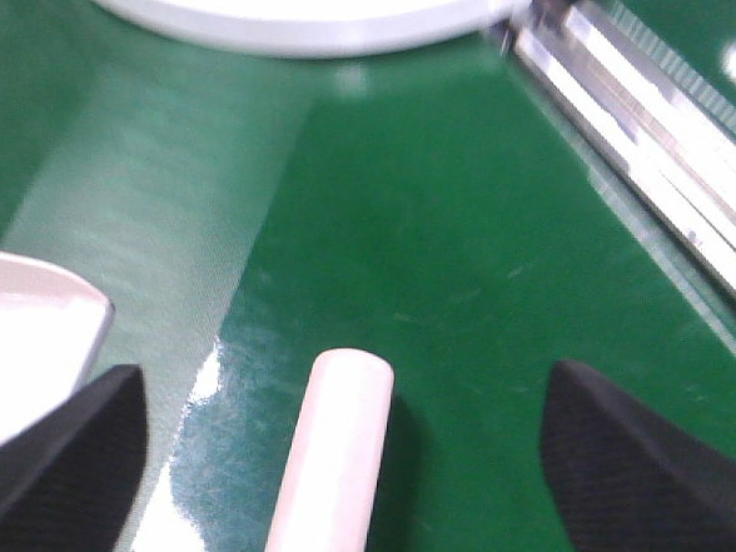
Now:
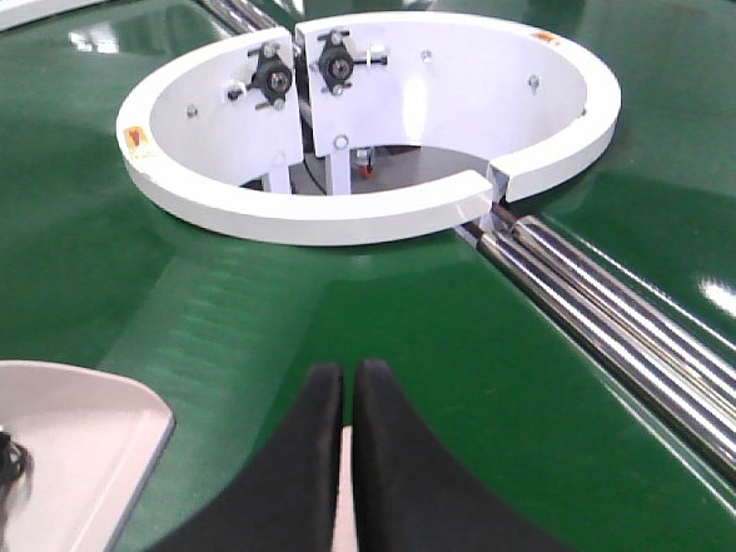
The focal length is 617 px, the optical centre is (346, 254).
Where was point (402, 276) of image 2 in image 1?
[406, 102]
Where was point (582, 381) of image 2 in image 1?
[634, 258]
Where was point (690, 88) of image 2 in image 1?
out of view
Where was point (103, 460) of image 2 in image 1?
[24, 360]
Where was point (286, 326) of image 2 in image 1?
[253, 175]
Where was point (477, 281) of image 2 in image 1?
[506, 110]
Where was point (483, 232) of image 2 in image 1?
[518, 33]
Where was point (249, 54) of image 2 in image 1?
out of view
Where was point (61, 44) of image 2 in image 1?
out of view
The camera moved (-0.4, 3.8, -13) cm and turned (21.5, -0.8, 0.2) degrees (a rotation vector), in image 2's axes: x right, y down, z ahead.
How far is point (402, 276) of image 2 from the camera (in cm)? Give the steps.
Same point in image 1: (406, 102)
Lens distortion: small
Corrected for the turn = (406, 102) rotated by (-21.5, 0.8, -0.2) degrees = (413, 337)
Disparity in y = 337 - 276 = 61 px
Pixels from centre = 337 - 254 = 83 px
Depth = (focal length × move down - pixels from centre × move ahead) / disparity = (617 × 3.8 - 83 × (-13)) / 61 = (2344.6 - (-1079)) / 61 = 3423.6 / 61 = 56.1 cm
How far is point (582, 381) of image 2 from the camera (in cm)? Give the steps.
Same point in image 1: (634, 258)
Lens distortion: small
Corrected for the turn = (634, 258) rotated by (-21.5, 0.8, -0.2) degrees = (668, 501)
Disparity in y = 501 - 381 = 120 px
Pixels from centre = 501 - 254 = 247 px
Depth = (focal length × move down - pixels from centre × move ahead) / disparity = (617 × 3.8 - 247 × (-13)) / 120 = (2344.6 - (-3211)) / 120 = 5555.6 / 120 = 46.3 cm
